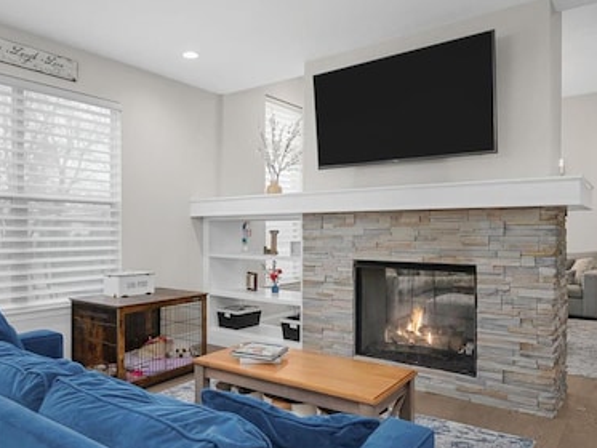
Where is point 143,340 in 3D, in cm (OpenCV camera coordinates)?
(-128, 95, 409)

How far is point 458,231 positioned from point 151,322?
2.48 m

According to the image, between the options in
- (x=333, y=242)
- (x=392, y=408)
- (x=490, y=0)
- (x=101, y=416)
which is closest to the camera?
(x=101, y=416)

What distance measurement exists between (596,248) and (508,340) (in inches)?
182

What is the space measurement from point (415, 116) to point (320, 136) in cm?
76

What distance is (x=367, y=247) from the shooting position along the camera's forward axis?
4.01m

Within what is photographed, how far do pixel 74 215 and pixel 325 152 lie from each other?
2.04 m

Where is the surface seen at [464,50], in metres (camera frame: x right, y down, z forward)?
(1.05, -1.12, 3.62)

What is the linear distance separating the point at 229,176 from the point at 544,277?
119 inches

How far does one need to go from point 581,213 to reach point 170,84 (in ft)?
18.5

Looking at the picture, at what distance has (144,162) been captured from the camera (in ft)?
14.6

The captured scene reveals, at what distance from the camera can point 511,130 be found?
364 cm

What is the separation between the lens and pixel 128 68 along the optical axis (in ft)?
14.2

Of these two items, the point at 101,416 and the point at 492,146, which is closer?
the point at 101,416

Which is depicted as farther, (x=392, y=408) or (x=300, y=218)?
(x=300, y=218)

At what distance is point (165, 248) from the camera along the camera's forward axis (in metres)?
4.63

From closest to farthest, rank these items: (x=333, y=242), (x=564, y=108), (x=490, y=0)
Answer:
(x=490, y=0) → (x=333, y=242) → (x=564, y=108)

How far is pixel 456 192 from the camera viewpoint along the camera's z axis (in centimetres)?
354

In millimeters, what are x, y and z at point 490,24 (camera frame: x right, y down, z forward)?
(1231, -1299, 3695)

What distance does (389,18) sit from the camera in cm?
367

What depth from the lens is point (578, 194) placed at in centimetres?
321

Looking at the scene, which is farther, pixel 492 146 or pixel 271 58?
pixel 271 58

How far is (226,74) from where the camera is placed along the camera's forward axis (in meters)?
4.66
